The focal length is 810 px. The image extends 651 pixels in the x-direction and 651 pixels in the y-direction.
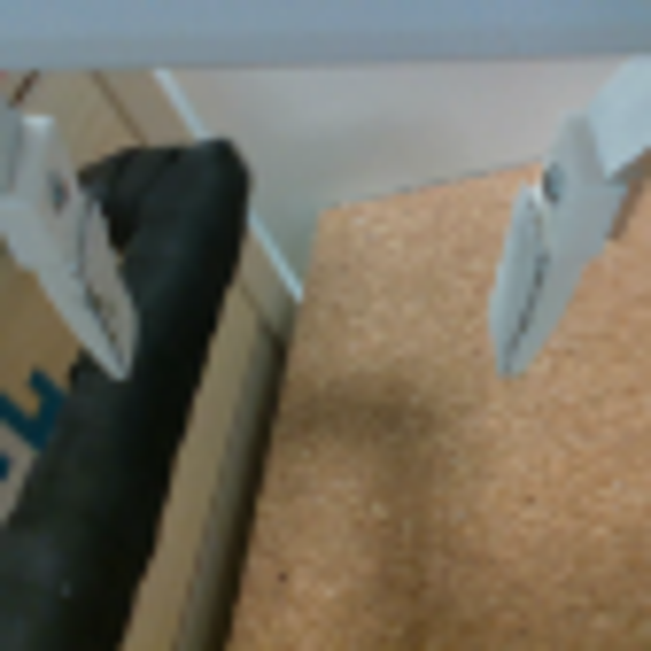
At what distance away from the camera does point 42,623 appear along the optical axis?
0.15 meters

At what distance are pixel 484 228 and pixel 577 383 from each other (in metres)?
0.11

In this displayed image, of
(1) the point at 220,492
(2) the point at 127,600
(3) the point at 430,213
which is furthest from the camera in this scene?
(3) the point at 430,213

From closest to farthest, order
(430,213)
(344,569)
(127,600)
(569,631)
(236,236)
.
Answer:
1. (127,600)
2. (236,236)
3. (569,631)
4. (344,569)
5. (430,213)

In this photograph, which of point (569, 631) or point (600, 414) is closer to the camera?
point (569, 631)

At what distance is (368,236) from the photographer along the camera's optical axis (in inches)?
17.64

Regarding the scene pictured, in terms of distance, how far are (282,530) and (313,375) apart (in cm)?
8.2

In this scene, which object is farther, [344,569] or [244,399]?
[244,399]

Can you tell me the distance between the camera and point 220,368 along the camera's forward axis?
386 millimetres

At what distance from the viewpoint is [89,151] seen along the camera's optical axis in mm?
317

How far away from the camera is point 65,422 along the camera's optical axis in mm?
185

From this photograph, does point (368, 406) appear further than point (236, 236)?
Yes

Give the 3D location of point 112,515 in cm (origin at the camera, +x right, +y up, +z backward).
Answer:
(-4.6, -4.0, -17.2)

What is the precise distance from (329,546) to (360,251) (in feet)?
0.57

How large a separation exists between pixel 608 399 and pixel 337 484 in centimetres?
11.7

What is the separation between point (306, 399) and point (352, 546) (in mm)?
83

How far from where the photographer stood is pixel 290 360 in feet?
1.34

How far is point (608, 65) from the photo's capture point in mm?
400

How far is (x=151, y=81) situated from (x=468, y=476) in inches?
8.85

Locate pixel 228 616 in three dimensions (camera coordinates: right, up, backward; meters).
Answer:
(-0.044, -0.123, -0.348)

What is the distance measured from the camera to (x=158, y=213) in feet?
0.77

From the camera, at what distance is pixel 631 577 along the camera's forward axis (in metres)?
0.28

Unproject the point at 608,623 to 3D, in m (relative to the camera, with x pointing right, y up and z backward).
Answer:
(0.090, -0.098, -0.271)
